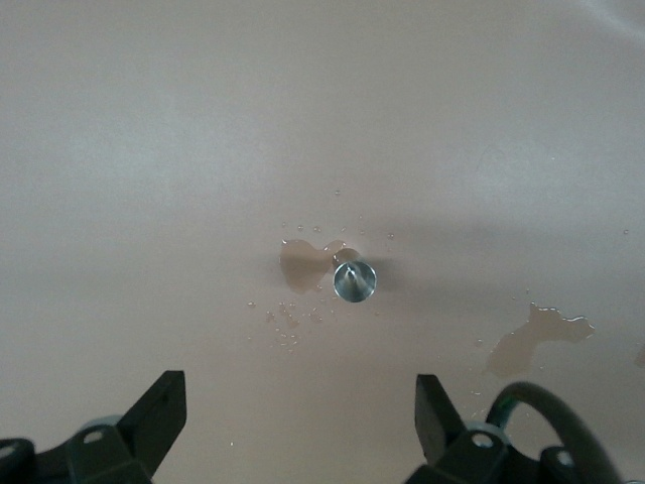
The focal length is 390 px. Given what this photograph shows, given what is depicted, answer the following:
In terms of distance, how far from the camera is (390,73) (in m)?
0.515

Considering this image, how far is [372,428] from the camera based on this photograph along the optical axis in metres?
0.588

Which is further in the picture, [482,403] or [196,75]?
[482,403]

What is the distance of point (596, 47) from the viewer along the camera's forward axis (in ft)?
1.713

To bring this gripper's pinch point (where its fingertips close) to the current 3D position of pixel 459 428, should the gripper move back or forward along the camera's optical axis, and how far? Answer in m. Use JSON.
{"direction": "back", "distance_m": 0.049}

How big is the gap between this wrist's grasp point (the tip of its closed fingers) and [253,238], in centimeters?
39.1

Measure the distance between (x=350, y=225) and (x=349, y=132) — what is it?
125mm

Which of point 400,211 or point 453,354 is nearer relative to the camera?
point 400,211

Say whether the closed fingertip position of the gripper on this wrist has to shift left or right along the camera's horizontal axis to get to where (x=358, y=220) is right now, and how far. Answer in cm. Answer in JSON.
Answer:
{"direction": "right", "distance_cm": 5.5}

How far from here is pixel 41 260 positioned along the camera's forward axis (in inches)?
20.88

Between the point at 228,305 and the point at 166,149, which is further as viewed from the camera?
the point at 228,305

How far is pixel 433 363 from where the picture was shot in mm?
577

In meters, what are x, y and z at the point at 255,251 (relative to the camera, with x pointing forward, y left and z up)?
(0.541, 0.097, -0.007)

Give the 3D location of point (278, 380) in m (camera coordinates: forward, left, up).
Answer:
(0.570, 0.069, -0.196)

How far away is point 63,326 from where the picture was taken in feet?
1.789

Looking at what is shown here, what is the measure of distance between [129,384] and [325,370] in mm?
284

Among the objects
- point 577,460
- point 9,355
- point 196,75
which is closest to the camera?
point 577,460

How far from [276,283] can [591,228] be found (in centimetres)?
45.9

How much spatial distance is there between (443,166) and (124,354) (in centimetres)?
52.2

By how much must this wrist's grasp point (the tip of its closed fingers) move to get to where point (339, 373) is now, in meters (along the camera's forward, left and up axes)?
(0.408, -0.030, -0.124)

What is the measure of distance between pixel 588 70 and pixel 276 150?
1.433 ft

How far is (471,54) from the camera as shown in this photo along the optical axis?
51.6 cm

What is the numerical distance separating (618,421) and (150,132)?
814 millimetres

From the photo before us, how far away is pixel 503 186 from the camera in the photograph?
54.3 cm

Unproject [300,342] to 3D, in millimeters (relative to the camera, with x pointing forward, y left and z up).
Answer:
(563, 36, -138)

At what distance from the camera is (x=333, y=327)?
562 mm

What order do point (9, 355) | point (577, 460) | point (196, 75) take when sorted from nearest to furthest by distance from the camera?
point (577, 460) → point (196, 75) → point (9, 355)
